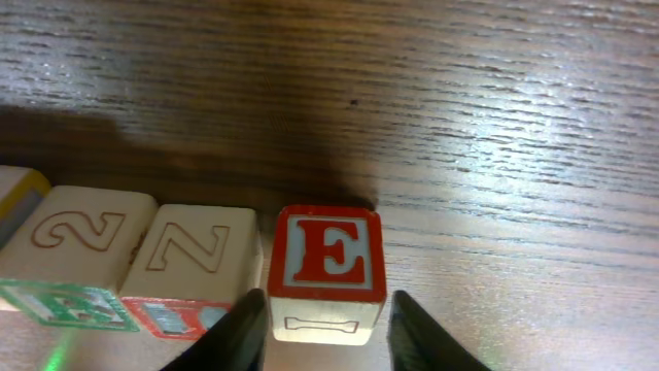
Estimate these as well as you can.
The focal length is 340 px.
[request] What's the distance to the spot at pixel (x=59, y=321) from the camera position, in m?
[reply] 0.096 meters
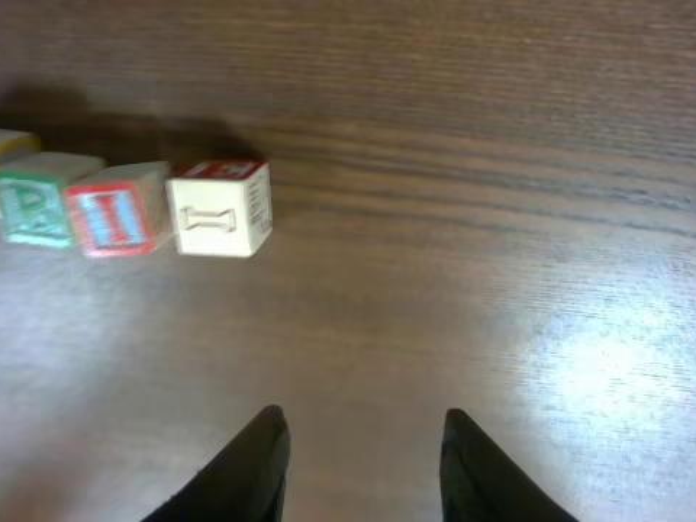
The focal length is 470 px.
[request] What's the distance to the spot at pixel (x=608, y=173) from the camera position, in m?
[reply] 0.181 meters
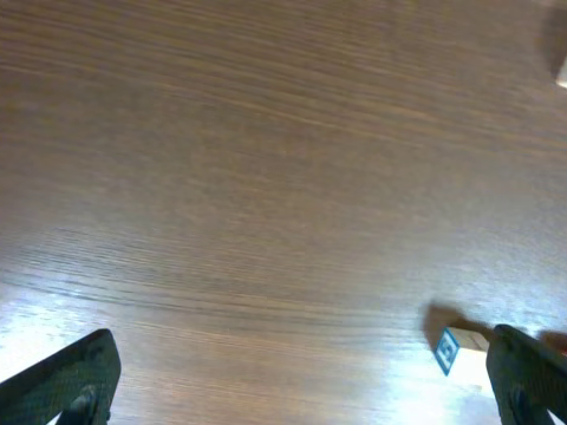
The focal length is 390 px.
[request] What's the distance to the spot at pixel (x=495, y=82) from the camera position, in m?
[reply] 0.258 meters
